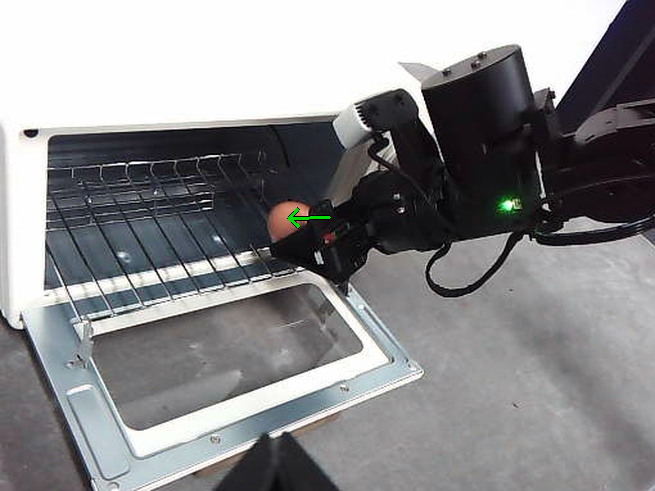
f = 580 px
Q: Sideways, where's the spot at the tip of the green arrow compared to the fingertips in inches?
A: 0.4 in to the right
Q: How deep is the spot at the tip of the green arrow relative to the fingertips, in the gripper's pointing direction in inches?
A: 15.9 in
